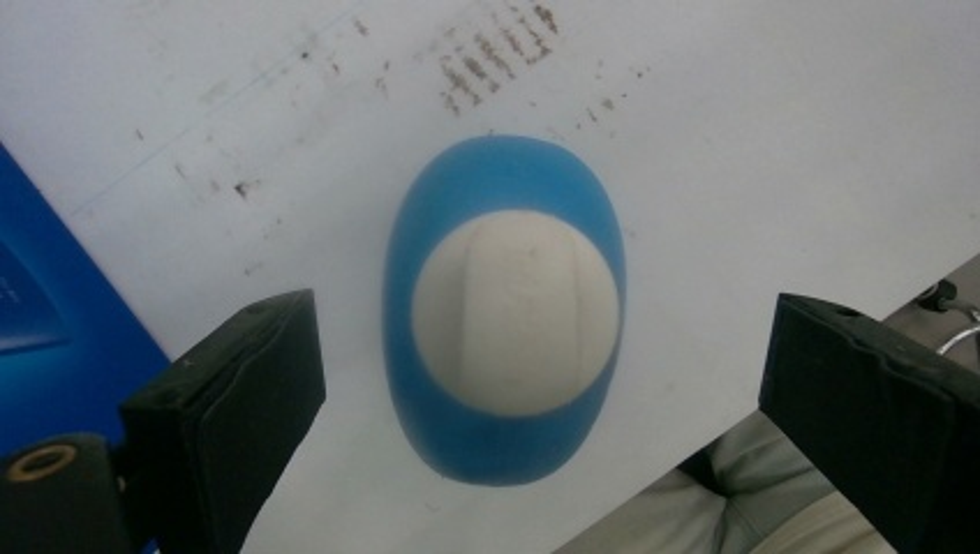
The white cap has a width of 0.032m.
